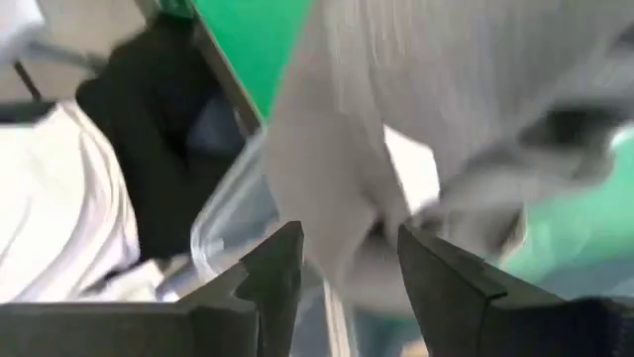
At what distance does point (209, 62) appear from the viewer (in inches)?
14.30

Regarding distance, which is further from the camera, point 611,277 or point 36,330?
point 611,277

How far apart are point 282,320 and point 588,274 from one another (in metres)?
0.301

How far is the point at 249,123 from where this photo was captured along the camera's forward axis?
0.360m

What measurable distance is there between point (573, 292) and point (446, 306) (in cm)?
28.1

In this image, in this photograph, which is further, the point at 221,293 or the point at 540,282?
the point at 540,282

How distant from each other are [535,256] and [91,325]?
0.326 metres

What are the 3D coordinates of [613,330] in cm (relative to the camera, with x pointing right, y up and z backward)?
(3.3, -1.7, -3.6)

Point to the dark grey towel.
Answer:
(337, 218)

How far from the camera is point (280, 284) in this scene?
0.074 meters

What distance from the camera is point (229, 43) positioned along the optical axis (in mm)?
346

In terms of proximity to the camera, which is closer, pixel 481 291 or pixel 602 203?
pixel 481 291

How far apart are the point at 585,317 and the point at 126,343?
0.179 ft

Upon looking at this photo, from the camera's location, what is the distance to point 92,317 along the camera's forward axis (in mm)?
34

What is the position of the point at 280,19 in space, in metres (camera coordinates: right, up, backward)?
(-0.042, 0.159, -0.319)

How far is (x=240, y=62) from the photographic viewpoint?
1.138 feet

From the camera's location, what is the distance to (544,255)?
0.275 meters

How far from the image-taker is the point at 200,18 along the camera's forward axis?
0.351 m
